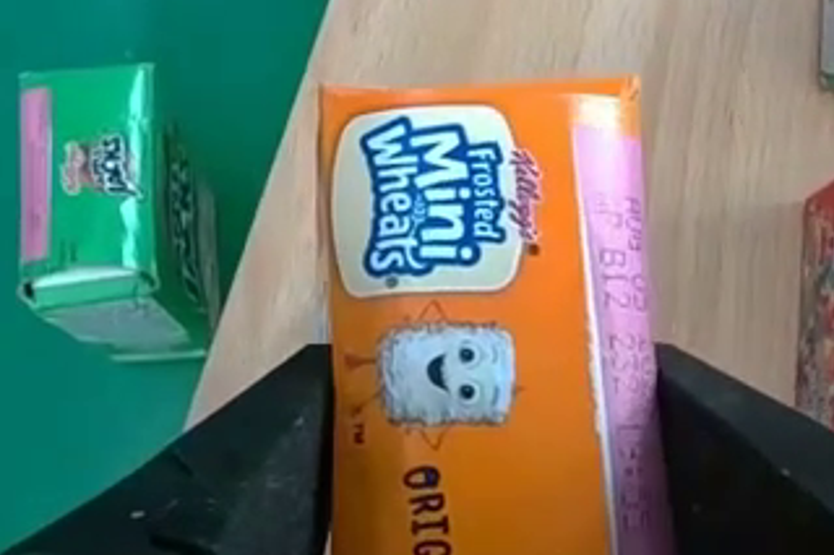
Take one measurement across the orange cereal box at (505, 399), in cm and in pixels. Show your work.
Actual size ≈ 3.5 cm
Edge pixels: (337, 405), (652, 394)
Size in pixels = √((652 - 337)² + (405 - 394)²) = 315 px
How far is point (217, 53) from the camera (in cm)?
39.6
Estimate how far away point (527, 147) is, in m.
0.097
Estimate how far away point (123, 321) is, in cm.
26.8
